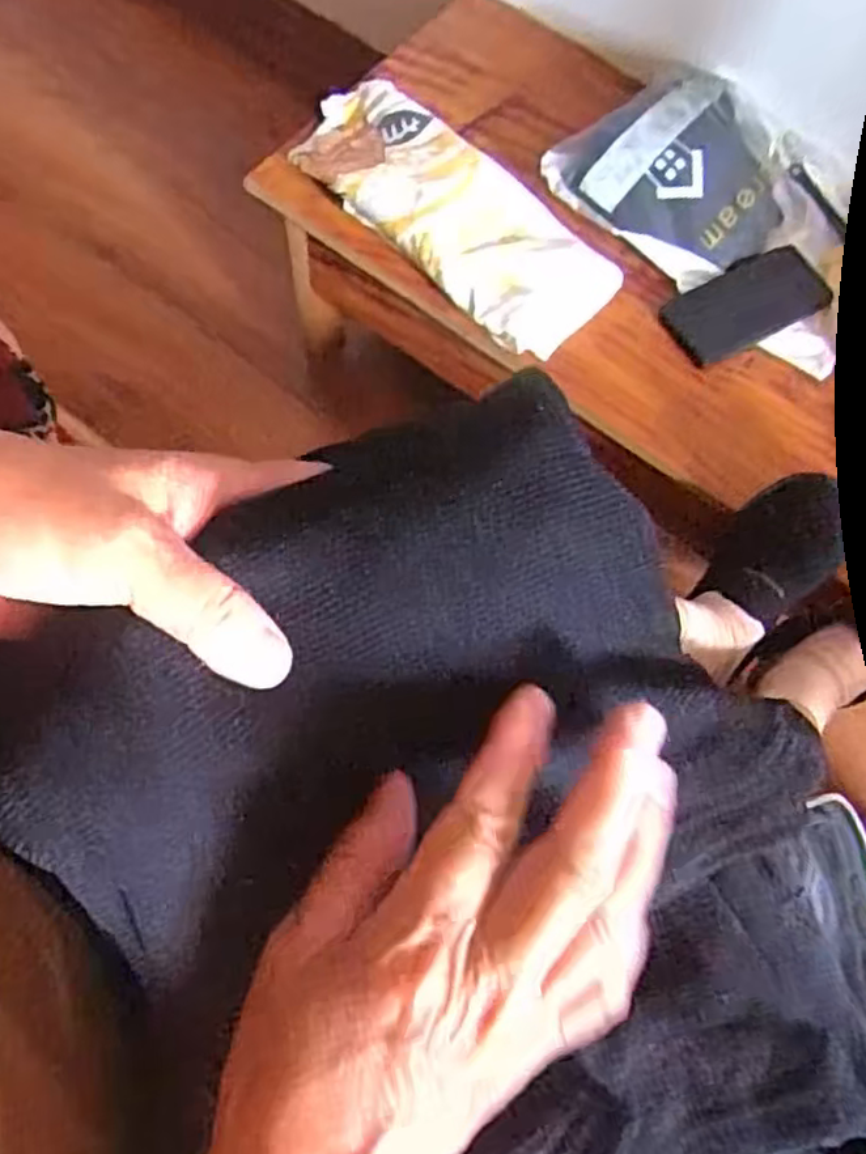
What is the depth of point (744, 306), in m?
0.879
